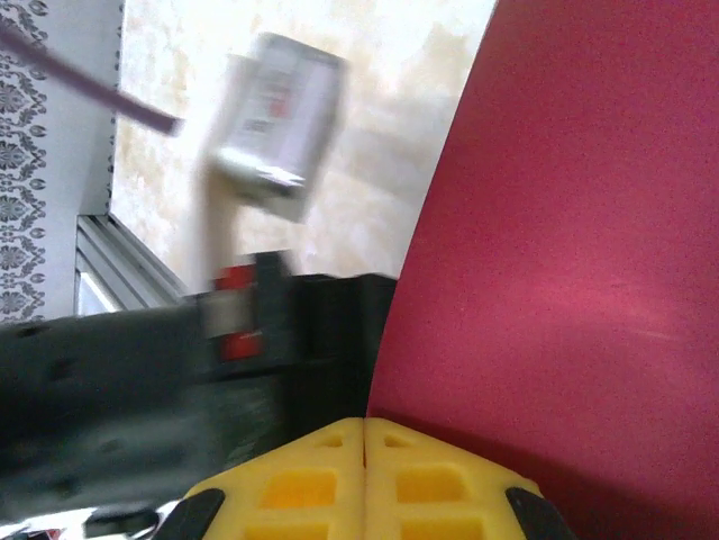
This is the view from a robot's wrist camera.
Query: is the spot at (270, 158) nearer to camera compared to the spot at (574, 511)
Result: No
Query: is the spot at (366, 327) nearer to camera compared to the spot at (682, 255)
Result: No
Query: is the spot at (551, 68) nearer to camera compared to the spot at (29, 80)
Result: Yes
